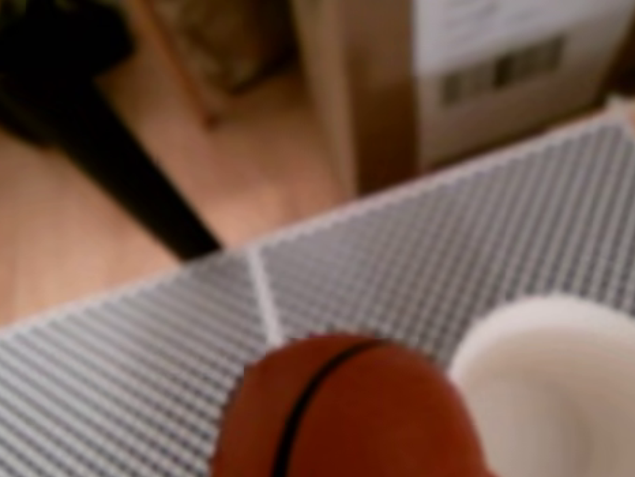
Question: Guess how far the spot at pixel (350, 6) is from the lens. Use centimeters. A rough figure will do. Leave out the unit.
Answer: 35

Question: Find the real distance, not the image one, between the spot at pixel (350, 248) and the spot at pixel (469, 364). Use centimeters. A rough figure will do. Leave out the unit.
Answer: 13

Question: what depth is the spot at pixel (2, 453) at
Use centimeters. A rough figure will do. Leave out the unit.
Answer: 31

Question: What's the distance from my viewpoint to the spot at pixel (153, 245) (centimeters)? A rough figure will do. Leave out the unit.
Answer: 92

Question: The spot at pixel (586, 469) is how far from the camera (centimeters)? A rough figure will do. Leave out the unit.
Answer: 21

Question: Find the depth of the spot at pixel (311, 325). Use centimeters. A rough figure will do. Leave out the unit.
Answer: 30

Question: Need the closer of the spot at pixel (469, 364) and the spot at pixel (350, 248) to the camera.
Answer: spot at pixel (469, 364)

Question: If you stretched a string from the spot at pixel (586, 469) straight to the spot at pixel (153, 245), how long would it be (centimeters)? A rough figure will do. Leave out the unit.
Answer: 84

